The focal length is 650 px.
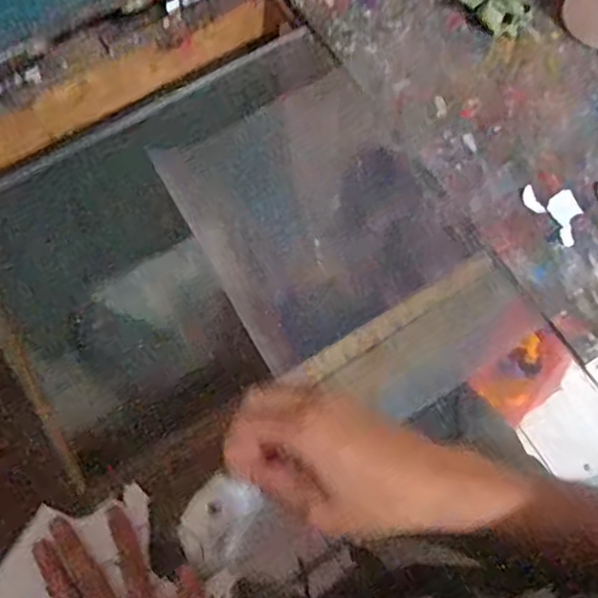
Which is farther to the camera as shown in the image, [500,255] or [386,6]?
[386,6]

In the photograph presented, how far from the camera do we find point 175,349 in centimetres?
55.0

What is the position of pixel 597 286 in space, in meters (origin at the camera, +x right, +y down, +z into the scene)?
(0.260, -0.010, 0.564)

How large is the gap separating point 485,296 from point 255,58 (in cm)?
32.7

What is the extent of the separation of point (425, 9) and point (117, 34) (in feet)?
1.024

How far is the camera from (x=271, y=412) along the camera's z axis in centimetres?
37.4

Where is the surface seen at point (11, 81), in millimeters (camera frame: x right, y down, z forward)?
(-269, -203, 624)

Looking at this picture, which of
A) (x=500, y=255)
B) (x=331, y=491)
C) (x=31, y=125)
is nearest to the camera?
(x=331, y=491)

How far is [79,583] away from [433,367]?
0.323 meters

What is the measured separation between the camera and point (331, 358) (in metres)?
0.542

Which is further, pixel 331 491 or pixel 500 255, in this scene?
pixel 500 255

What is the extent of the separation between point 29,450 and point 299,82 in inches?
16.35

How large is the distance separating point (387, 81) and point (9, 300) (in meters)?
0.402

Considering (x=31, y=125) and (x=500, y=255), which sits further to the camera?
(x=31, y=125)

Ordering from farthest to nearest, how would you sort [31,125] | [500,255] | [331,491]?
[31,125] → [500,255] → [331,491]

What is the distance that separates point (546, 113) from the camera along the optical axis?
627mm

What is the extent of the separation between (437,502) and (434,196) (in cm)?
32.2

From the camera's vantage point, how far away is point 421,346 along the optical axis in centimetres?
55.5

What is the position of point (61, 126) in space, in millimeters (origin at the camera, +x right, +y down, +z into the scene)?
(-241, -174, 672)

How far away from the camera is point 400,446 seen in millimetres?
369

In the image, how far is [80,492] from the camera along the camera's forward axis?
49.5 centimetres

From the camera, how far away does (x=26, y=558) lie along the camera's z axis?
47.7 cm

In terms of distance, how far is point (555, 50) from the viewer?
65.4cm
